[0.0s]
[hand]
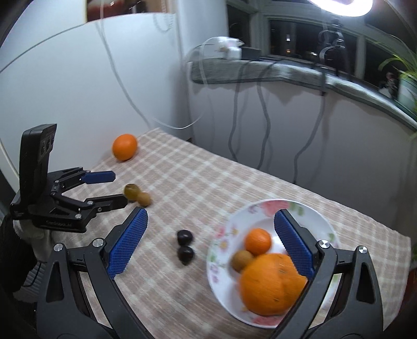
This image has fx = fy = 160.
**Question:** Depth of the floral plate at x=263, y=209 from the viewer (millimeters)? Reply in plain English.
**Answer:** Depth: 216 mm.

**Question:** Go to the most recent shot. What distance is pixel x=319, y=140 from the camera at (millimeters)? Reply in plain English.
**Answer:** The depth is 357 mm.

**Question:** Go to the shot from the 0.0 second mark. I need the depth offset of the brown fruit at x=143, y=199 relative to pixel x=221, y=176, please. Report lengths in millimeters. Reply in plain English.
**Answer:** Just about -54 mm.

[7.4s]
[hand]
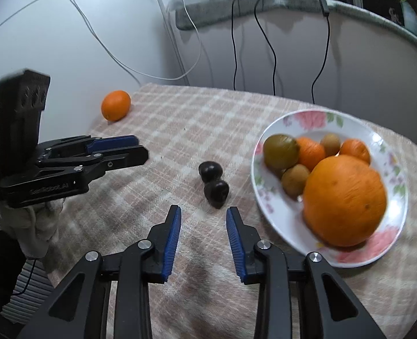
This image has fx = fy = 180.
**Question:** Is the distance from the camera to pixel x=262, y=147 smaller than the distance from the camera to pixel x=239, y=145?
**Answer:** yes

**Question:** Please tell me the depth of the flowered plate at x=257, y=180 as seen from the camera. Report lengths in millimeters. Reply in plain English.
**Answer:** Estimated at 144 mm.

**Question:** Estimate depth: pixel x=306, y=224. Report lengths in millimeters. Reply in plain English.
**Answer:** It's roughly 124 mm from the lens.

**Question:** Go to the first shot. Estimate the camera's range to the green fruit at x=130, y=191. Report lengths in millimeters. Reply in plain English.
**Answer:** Maybe 269 mm.

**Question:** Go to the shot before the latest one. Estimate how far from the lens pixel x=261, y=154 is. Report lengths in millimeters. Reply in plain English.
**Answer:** Close to 510 mm.

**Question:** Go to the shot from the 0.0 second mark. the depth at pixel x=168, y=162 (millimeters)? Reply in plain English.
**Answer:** 360 mm from the camera.

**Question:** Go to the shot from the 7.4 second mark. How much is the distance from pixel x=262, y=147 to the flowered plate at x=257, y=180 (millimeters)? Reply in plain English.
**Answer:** Looks like 32 mm.

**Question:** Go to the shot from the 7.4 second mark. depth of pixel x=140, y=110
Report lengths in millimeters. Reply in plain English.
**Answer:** I'd say 344 mm.

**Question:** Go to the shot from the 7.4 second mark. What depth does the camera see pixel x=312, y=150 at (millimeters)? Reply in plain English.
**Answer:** It's roughly 142 mm from the lens.

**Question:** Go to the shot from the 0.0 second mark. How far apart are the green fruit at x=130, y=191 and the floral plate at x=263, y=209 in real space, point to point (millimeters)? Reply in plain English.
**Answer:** About 230 mm apart.

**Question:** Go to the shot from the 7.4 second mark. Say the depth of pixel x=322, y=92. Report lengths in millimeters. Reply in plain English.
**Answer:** Somewhere near 356 mm.

